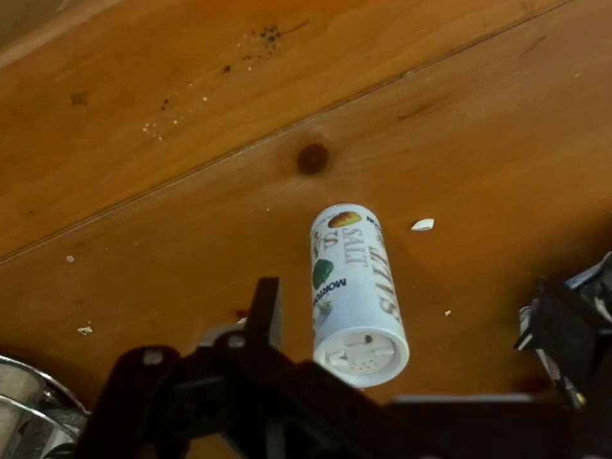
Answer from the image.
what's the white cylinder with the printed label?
It's a Morton salt shaker.

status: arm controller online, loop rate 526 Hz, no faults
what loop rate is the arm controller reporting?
The arm controller is reporting a loop rate of 526 Hz.

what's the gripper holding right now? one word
Nothing

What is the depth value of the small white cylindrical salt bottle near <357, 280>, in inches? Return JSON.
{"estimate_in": 8.4}

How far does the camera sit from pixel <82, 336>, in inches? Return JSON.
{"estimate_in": 12.7}

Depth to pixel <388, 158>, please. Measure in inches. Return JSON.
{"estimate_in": 9.5}

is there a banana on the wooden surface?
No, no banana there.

